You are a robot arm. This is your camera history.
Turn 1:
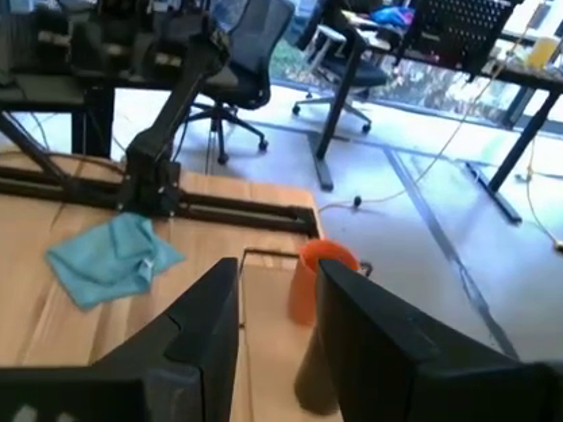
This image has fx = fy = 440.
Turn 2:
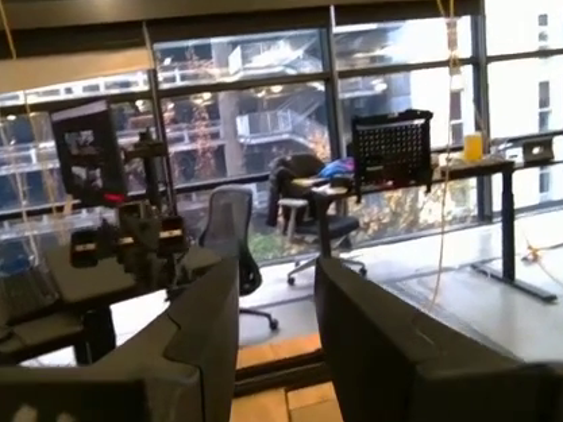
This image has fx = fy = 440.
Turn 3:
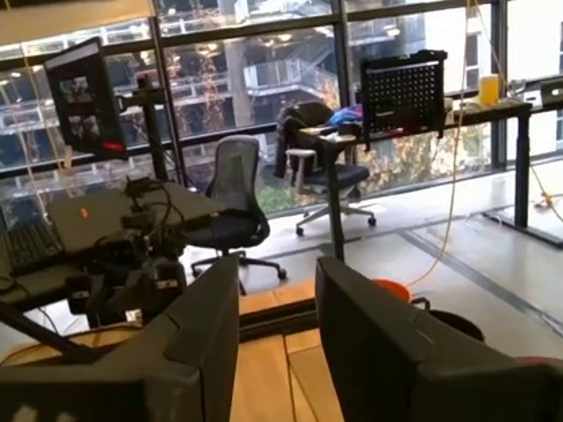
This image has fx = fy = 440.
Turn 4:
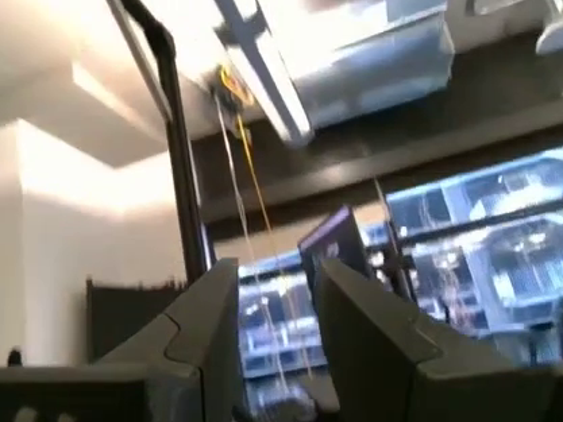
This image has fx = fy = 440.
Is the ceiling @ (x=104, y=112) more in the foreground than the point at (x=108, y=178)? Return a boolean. true
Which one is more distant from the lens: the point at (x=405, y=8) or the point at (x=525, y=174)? The point at (x=525, y=174), I'd say.
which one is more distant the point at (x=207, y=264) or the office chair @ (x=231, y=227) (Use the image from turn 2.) Looks like the office chair @ (x=231, y=227).
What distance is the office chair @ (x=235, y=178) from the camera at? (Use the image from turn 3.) 309.6 cm.
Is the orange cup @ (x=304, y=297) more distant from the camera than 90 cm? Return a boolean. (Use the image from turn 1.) false
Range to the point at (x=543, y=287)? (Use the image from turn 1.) Roughly 264.1 cm from the viewpoint.
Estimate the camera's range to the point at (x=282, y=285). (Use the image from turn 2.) I'd say 372.5 cm.
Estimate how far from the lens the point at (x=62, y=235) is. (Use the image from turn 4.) 319.5 cm.
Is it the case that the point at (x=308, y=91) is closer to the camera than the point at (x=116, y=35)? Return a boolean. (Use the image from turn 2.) false
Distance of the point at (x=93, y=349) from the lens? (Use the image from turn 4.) Depth: 305.8 cm.
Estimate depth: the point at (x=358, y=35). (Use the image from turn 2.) Estimated at 403.9 cm.
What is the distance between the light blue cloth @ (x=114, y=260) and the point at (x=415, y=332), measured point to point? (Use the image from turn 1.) That's roughly 77.8 cm.
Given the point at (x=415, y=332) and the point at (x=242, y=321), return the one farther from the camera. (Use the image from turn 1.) The point at (x=242, y=321) is deeper.
